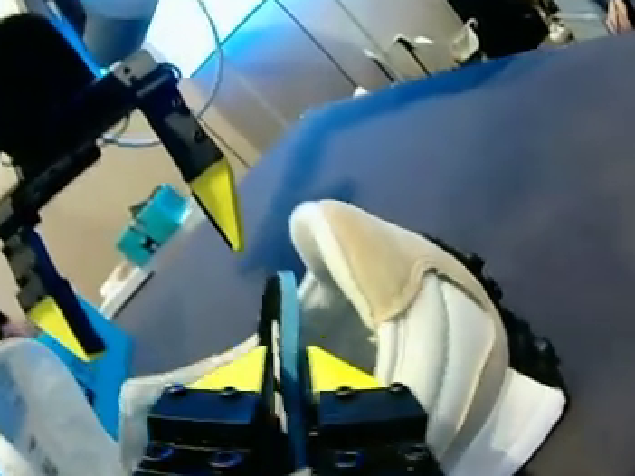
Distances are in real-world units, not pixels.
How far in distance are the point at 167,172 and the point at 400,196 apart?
6.893ft

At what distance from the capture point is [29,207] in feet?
0.530

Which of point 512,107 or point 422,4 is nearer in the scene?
point 512,107

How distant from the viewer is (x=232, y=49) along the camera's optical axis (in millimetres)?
1934

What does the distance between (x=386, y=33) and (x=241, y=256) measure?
206.2 centimetres

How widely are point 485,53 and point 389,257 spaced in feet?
9.017

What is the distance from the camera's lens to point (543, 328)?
156mm

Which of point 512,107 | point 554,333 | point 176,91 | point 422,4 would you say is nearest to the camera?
point 554,333

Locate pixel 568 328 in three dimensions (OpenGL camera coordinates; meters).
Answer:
(0.115, -0.044, -0.144)

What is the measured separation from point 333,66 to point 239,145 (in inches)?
29.06

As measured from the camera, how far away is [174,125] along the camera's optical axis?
0.164 m

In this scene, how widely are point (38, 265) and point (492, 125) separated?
350 millimetres

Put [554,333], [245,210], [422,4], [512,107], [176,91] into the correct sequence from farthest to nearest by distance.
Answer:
1. [422,4]
2. [245,210]
3. [512,107]
4. [176,91]
5. [554,333]

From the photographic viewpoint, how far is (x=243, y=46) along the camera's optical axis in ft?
6.349

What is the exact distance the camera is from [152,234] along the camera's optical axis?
155.0 centimetres

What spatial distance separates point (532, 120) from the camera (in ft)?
0.866

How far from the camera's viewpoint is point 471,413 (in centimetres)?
9.4

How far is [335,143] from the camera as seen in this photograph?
1.969 feet

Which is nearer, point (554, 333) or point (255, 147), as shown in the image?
point (554, 333)

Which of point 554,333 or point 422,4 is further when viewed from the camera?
point 422,4

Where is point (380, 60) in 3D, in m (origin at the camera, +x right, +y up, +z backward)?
(0.364, 0.966, -1.932)

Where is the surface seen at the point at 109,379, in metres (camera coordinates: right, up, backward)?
(-0.296, -0.213, -0.472)

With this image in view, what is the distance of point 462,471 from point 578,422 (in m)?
0.061
